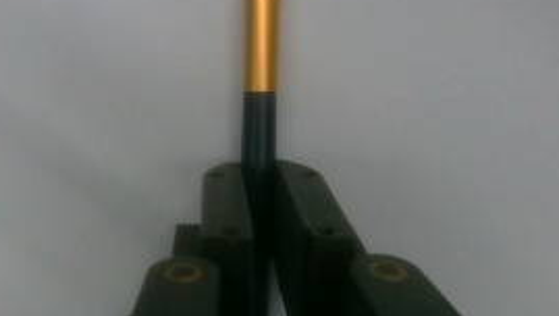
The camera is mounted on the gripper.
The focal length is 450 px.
How far is the spot at (104, 242) located from the spot at (86, 25)? In m, please. Round it. Digits only.
0.05
Along the viewing direction, how far away is the spot at (476, 44)? In m, please. Round it. Digits only.
0.11
How far is the spot at (86, 25) from where the picture was taken? In m, please. Round it. Digits only.
0.10
Determine whether the spot at (67, 111) or the spot at (402, 300) is closer to the camera.
spot at (402, 300)
The spot at (414, 163) is how far from the camera? In m, please. Round it. Digits only.
0.11
is the spot at (38, 235) closer than 0.07 metres to the camera
True or false?
False
Range to the spot at (104, 242)? In m, please. Round it. Digits only.
0.11
What is the direct line distance between the spot at (402, 300) and the spot at (414, 163)? In m, please. Round it. Digits only.
0.05
